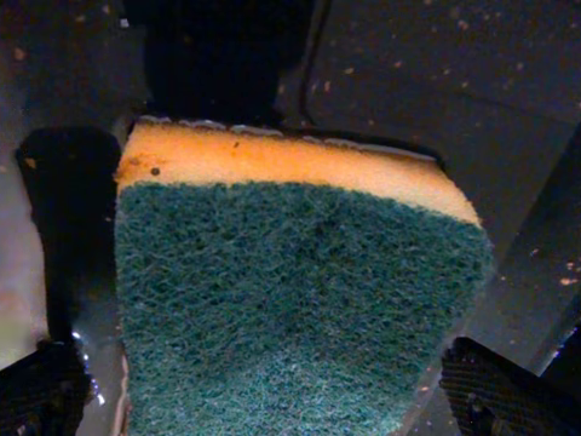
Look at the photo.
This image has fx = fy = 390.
Prompt: Could you check if pixel (347, 401) is closer to the camera than 0.05 m? Format: JSON
Response: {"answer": false}

Prompt: What depth does the camera see pixel (240, 363) at (m)? Format: JSON
Response: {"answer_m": 0.075}

Prompt: please estimate depth for pixel (506, 97)
Answer in m. Format: JSON
Response: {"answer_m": 0.079}

